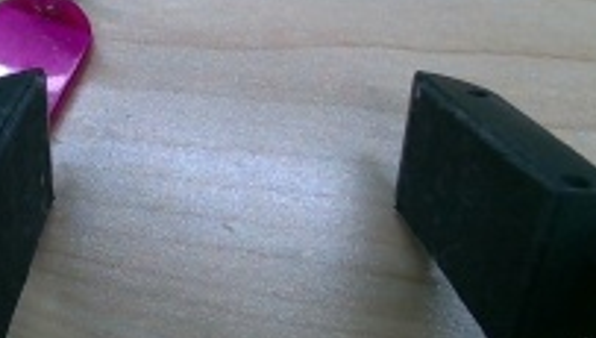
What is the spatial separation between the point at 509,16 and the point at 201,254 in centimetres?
7.9

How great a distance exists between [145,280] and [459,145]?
0.051 metres

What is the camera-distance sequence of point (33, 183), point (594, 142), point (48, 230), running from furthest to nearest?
point (594, 142) → point (48, 230) → point (33, 183)

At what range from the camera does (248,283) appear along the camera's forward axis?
4.12 inches

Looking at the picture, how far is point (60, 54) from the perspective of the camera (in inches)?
4.25

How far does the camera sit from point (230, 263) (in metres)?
0.105

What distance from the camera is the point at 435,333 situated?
108 mm

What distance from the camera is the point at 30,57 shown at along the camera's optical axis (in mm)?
107

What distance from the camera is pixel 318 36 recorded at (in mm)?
125

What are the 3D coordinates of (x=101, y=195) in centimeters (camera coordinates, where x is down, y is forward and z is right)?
(0.5, 10.5, -3.3)

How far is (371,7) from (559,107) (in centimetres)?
3.9

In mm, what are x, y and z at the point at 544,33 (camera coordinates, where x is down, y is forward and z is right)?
(-27, 135, 48)

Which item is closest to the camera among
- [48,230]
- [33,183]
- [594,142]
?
[33,183]

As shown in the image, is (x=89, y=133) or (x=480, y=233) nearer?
(x=480, y=233)

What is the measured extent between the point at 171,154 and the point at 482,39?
66mm

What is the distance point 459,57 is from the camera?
5.09 inches

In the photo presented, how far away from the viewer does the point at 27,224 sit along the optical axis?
7.9cm

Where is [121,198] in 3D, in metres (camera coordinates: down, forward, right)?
(0.005, 0.106, -0.030)

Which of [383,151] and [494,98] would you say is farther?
[383,151]

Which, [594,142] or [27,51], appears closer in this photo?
[27,51]

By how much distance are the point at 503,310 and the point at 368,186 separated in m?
0.040

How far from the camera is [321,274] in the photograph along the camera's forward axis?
10.8cm

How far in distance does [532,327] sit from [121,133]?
69 millimetres
